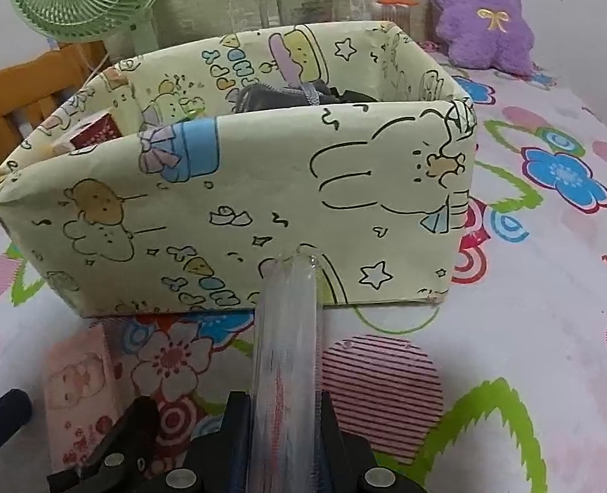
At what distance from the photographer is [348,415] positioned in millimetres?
137

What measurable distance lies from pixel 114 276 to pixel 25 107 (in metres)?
0.747

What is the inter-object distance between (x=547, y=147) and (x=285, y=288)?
0.911ft

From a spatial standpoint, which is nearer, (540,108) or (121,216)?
(121,216)

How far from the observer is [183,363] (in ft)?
0.533

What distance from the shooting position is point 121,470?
0.310 feet

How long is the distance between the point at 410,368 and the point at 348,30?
195 millimetres

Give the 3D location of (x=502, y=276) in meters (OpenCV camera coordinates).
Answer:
(0.102, 0.012, 0.179)

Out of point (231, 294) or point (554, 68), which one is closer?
point (231, 294)

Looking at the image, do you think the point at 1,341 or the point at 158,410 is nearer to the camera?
the point at 158,410

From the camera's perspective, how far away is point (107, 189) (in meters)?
0.121

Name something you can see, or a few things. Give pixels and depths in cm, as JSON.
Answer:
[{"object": "flowered bedsheet", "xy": [594, 380], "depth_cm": 13.0}]

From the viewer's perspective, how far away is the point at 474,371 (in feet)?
0.472

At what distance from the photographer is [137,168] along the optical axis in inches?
4.58

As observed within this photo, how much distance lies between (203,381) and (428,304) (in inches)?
4.23

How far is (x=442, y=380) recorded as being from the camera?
0.144 meters

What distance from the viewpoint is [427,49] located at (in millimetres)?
491

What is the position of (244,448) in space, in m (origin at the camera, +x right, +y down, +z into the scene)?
(-0.015, 0.052, 0.089)
